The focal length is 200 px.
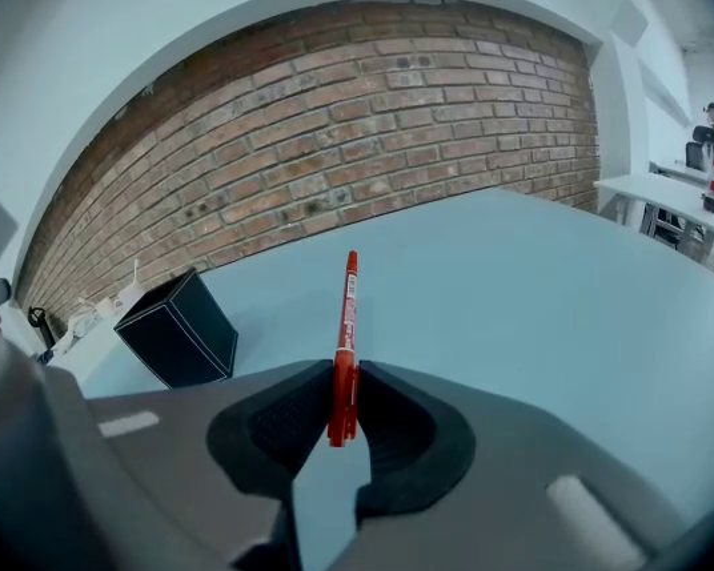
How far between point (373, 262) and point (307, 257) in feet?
0.580

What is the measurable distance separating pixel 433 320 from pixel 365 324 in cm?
7.3

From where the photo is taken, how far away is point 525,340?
149 mm

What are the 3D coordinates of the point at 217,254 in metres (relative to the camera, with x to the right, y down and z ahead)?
(-0.458, -0.093, 0.574)

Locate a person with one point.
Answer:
[713, 139]

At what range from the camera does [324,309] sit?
26.8 cm

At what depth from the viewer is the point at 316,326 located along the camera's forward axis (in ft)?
0.794

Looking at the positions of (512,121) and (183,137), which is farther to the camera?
(512,121)

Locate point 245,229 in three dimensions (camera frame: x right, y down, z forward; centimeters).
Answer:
(-33.9, -16.6, 54.7)

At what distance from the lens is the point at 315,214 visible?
0.553 metres

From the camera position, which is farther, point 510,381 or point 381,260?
point 381,260

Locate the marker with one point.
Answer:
(344, 326)

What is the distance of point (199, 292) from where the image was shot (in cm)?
19.5

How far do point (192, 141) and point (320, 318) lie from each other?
0.635 m

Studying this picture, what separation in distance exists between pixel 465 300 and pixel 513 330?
0.204 feet

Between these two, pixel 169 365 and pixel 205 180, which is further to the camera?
pixel 205 180

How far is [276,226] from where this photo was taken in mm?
556

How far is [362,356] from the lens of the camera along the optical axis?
189mm

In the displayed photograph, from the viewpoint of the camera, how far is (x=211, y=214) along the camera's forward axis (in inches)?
20.02
